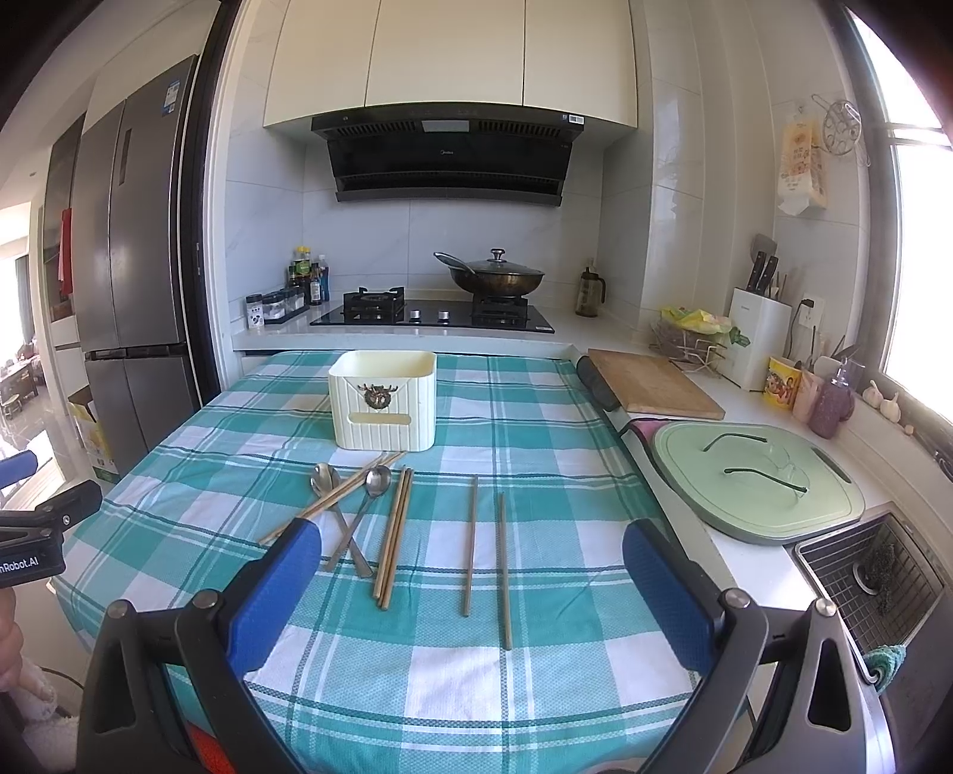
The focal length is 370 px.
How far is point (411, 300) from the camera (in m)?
1.427
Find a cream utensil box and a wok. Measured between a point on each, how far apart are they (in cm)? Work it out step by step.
Cream utensil box: at (382, 390), depth ≈ 51.1 cm
Wok: at (494, 275), depth ≈ 104.3 cm
Gap across the image ≈ 42.8 cm
Depth gap = 104.3 - 51.1 = 53.2 cm
Total distance = √(gap across the image² + depth gap²) = √(42.8² + 53.2²) = 68.3 cm
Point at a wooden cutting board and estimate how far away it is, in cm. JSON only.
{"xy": [647, 385], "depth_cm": 65.1}
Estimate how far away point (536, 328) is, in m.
1.046
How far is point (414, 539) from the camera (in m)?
0.401
